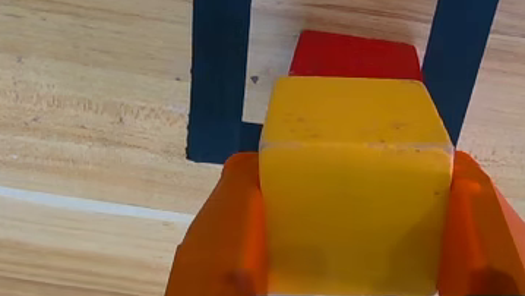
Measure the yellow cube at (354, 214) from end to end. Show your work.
True size ~ 5.2 cm
Opposite edges: (353, 293), (358, 78)
Apparent size = sqrt((358 - 353)**2 + (293 - 78)**2) = 215 px
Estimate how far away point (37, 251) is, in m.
0.255
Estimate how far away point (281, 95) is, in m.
0.137
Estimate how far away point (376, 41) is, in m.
0.197
